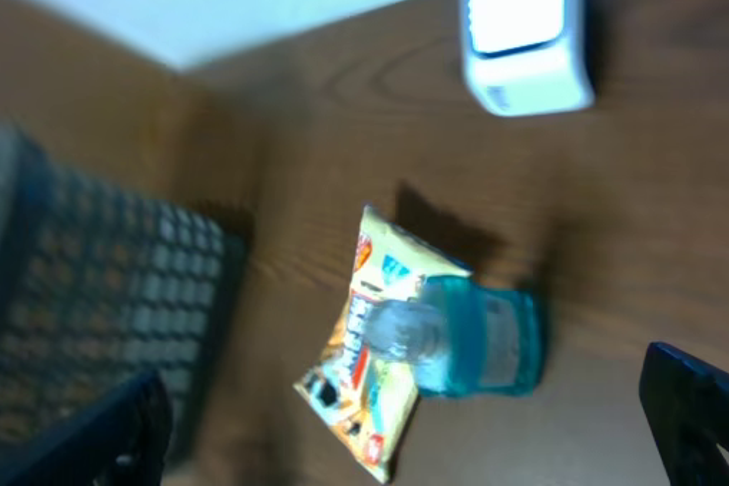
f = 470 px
In gripper-forward terms, how far away is the mouthwash bottle from the tips (inches)?
5.6
Side of the mouthwash bottle with respect to the end effector: left or right?
right
